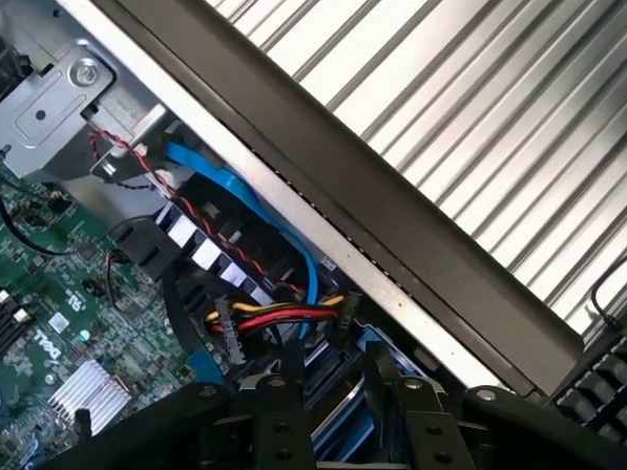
<question>Which is the far one, the spot at (x=567, y=228) or the spot at (x=317, y=108)?</question>
<answer>the spot at (x=567, y=228)</answer>
<question>Can you tell if the spot at (x=80, y=173) is closer to the camera than the spot at (x=418, y=438)? (yes/no)</question>
<answer>no</answer>
<question>Does the disk near (x=350, y=427) sit beyond the 500 millimetres mark from the camera? (yes/no)</question>
<answer>no</answer>
<question>The spot at (x=497, y=219) is how far from the disk near (x=350, y=427), in millimetres?</question>
<answer>~221 millimetres</answer>
<question>Roughly how far is the spot at (x=316, y=375) from the spot at (x=80, y=173) in the actual scene, in millimetres?</question>
<answer>~214 millimetres</answer>
<question>Work out which of the spot at (x=316, y=375) and the spot at (x=497, y=219) is closer to the camera.</question>
<answer>the spot at (x=316, y=375)</answer>
<question>Can you tell how far the spot at (x=456, y=247) is from the camera, in millimetres?</question>
<answer>~170 millimetres</answer>
<question>what is distance between the spot at (x=317, y=108) and the spot at (x=567, y=228)
Give it in millimetres.</question>
<answer>~272 millimetres</answer>
